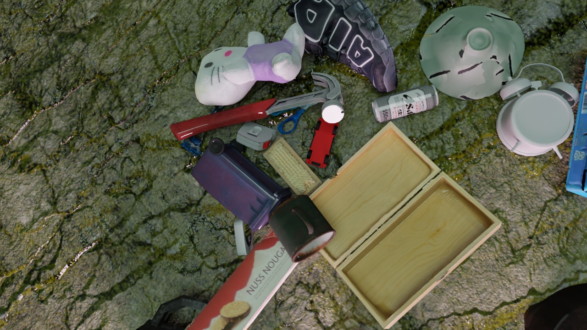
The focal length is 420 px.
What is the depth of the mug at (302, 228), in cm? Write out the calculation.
Edge pixels: (285, 200), (317, 251)
Physical size: about 9.7 cm
Size in pixels = sqrt((317 - 285)^2 + (251 - 200)^2) = 60 px
Depth = focal length * physical size / size in pixels = 420 * 9.7 / 60 = 67.9 cm
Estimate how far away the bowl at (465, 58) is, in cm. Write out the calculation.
Edge pixels: (419, 51), (524, 51)
Physical size: about 17.8 cm
Size in pixels = 524 - 419 = 105 px
Depth = focal length * physical size / size in pixels = 420 * 17.8 / 105 = 71.2 cm
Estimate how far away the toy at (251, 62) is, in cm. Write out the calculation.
Edge pixels: (195, 86), (304, 43)
Physical size: about 20.4 cm
Size in pixels = sqrt((304 - 195)^2 + (86 - 43)^2) = 117 px
Depth = focal length * physical size / size in pixels = 420 * 20.4 / 117 = 73.2 cm
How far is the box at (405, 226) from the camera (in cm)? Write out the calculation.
Edge pixels: (338, 274), (447, 174)
Physical size: about 25.2 cm
Size in pixels = sqrt((447 - 338)^2 + (274 - 174)^2) = 148 px
Depth = focal length * physical size / size in pixels = 420 * 25.2 / 148 = 71.5 cm
